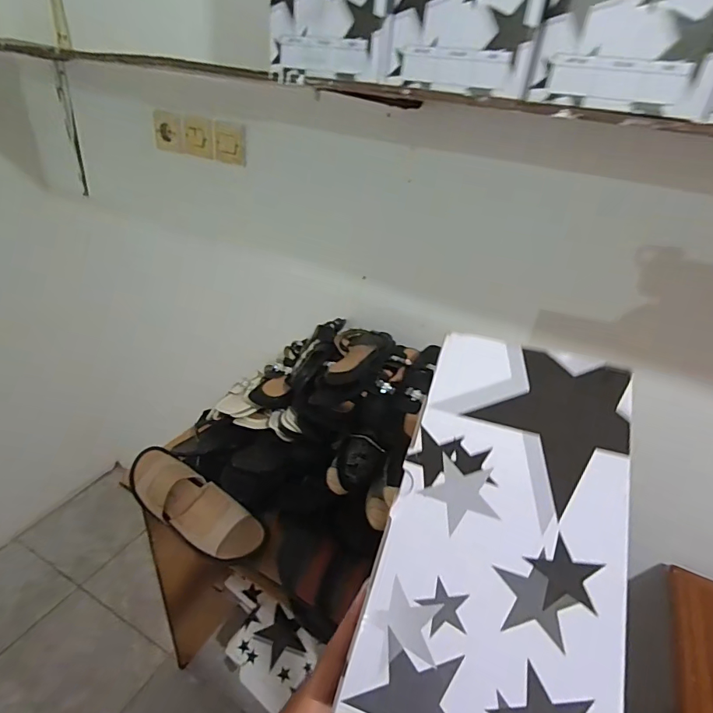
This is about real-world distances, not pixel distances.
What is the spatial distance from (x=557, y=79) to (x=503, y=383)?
291 mm

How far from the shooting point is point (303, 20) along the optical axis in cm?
49.0

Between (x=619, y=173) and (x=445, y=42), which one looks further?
(x=619, y=173)

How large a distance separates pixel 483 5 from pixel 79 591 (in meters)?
1.712

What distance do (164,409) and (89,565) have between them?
532 millimetres

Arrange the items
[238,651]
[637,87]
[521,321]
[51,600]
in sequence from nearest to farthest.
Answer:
[637,87], [521,321], [238,651], [51,600]

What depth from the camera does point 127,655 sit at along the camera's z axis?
1.238 meters

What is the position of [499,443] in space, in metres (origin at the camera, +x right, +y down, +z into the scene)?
(0.104, 0.063, 0.333)

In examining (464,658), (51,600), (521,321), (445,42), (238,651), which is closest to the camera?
(464,658)

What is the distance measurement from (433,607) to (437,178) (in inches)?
27.72

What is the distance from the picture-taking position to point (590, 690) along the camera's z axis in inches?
9.75

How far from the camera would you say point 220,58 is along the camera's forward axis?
0.916m

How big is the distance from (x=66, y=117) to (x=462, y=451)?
1.304 metres

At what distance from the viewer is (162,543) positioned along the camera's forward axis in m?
1.054

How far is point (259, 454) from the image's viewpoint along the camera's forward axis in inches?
35.18

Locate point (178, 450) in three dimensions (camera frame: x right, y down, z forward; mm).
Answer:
(-370, 195, 955)

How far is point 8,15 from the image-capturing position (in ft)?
2.944

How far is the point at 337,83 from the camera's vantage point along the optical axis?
0.478 metres

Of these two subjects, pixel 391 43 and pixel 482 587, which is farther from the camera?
pixel 391 43

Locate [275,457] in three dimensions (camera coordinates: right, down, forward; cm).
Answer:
(-15.6, 19.6, 89.0)

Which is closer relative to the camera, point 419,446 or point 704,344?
point 419,446

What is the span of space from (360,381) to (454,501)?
437 mm

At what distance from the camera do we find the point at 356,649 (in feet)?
0.872
